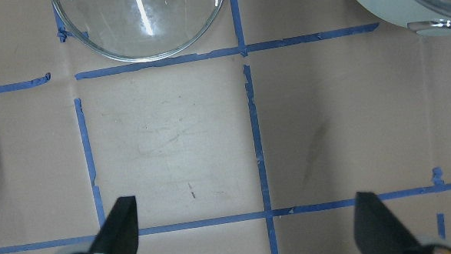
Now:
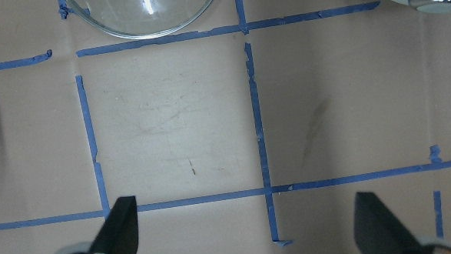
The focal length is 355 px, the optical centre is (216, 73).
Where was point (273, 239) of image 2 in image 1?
out of view
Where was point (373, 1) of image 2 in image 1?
[372, 22]
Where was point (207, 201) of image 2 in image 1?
[206, 224]
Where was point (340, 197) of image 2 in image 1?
[342, 220]
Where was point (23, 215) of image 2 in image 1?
[21, 239]
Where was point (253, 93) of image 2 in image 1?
[253, 115]
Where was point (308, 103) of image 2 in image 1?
[308, 125]
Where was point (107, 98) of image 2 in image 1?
[105, 121]
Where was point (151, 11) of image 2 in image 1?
[150, 35]
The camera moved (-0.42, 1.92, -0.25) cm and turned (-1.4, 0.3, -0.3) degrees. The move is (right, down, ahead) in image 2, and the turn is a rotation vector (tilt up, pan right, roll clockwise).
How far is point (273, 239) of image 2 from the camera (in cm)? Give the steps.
Match in image 1: out of view, so can't triangulate
Estimated depth ≈ 52.9 cm
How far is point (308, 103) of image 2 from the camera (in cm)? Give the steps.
Match in image 1: (308, 125)
Lens distortion: small
Corrected for the turn = (308, 125) rotated by (1.4, -0.3, 0.3) degrees = (305, 117)
Disparity in y = 117 - 103 = 14 px
Pixels from centre = 117 - 73 = 44 px
Depth = (focal length × move down - pixels from centre × move ahead) / disparity = (355 × 1.92 - 44 × (-0.25)) / 14 = (681.6 - (-11)) / 14 = 692.6 / 14 = 49.5 cm
